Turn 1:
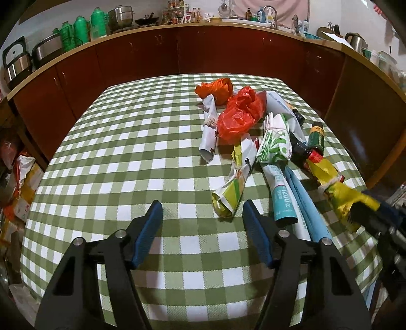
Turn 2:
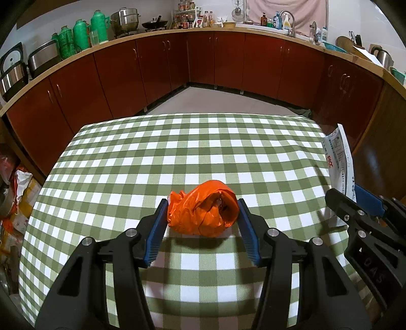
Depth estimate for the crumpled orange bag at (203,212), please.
Close to 9.6 cm.
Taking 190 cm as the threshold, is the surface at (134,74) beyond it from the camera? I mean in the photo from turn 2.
No.
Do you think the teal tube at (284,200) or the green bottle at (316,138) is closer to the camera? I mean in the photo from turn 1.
I'd say the teal tube.
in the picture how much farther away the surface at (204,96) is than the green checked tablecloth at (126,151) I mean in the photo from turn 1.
Roughly 4.7 cm farther from the camera.
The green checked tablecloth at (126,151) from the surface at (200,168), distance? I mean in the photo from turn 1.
~9.4 cm
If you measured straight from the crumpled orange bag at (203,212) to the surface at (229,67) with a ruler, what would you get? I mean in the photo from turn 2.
I get 168.8 cm.
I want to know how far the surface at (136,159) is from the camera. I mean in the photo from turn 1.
I'd estimate 16.6 cm.
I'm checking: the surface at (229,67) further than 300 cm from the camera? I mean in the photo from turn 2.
No.
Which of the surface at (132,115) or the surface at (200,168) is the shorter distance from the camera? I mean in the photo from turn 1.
The surface at (200,168), it seems.
